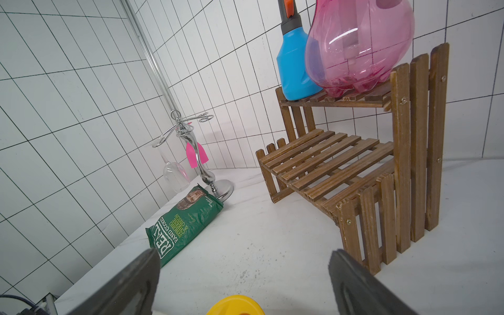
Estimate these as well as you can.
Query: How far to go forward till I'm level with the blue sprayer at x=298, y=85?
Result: roughly 34 cm
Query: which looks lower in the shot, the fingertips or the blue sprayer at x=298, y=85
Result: the fingertips
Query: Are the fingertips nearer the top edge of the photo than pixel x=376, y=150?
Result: no
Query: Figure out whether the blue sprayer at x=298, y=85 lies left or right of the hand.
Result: right
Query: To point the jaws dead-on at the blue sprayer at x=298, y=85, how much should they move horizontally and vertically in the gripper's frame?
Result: right: 11 cm, up: 5 cm
